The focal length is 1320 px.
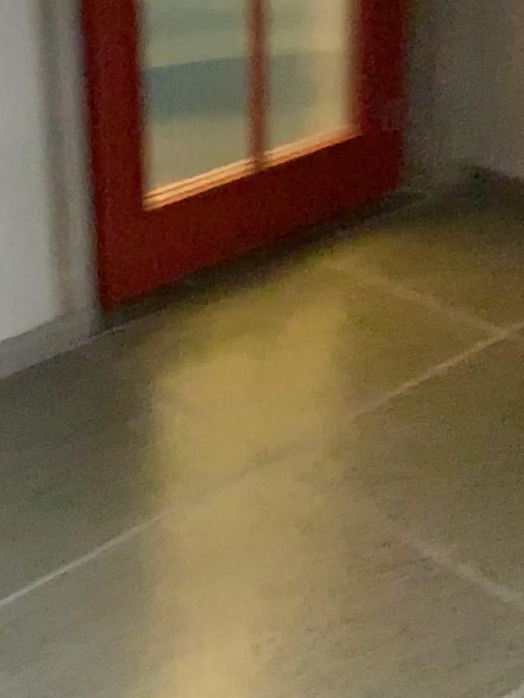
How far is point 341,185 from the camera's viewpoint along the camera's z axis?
3574 mm

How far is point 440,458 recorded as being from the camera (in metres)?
2.60

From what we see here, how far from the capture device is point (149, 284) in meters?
3.18

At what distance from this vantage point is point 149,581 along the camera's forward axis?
2.26 m

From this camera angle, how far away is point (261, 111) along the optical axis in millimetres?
3307

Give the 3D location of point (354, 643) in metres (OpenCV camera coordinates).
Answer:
(0.14, 0.45, 2.14)

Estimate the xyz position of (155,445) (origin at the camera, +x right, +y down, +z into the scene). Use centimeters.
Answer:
(-21, 19, 263)

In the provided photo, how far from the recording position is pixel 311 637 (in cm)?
215

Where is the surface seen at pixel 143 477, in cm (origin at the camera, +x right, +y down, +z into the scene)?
(-22, 24, 254)

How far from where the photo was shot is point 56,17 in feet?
8.68

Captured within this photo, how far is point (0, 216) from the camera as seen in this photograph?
2754 millimetres

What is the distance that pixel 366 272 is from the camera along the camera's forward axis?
3.33 meters
